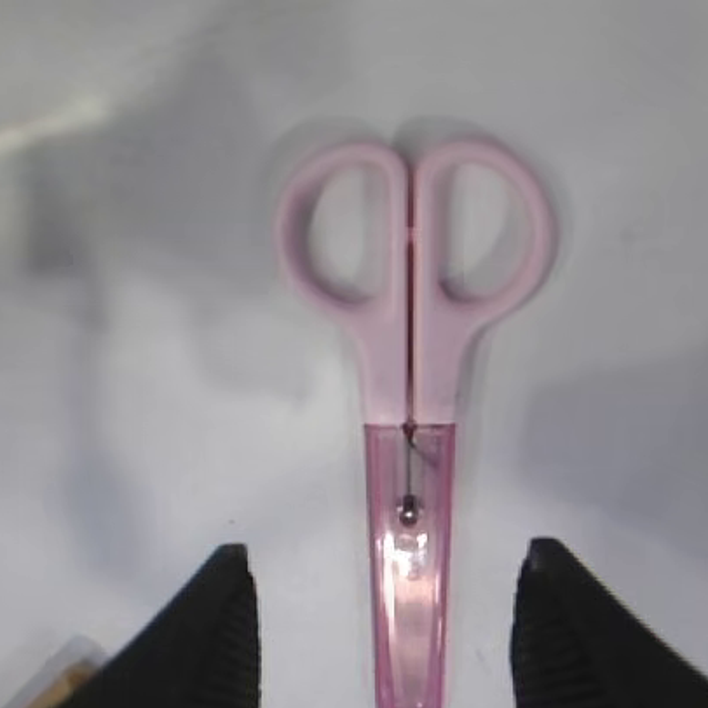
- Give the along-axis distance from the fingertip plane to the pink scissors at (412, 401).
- 5.6cm along the approach axis.
